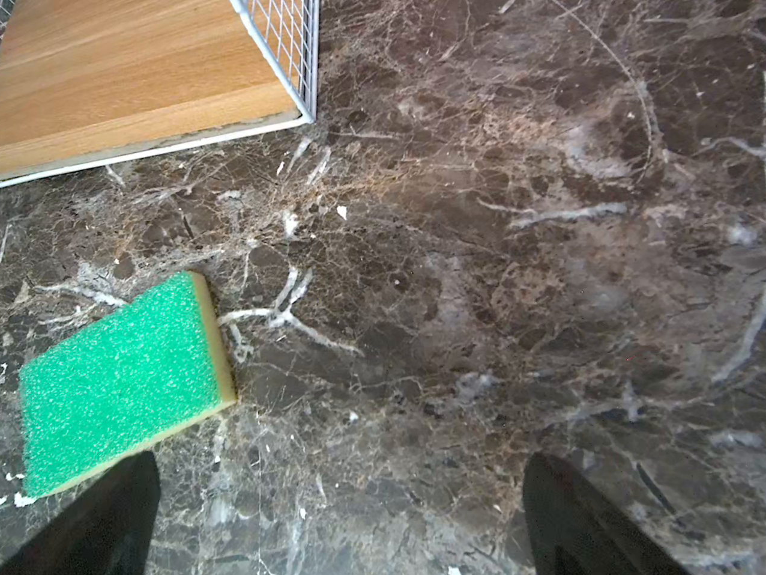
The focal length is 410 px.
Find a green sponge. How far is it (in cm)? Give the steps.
Location: (135, 377)
Opposite edges: (25, 433), (219, 331)
Size in the image = √((219 - 25)² + (433 - 331)²) = 219 px
True size ≈ 11.8 cm
Distance from the camera = focal length × true size / size in the image = 410 × 11.8 / 219 = 22.1 cm
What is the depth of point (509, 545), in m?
0.16
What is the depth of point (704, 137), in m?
0.18
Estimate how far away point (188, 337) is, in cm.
20.6
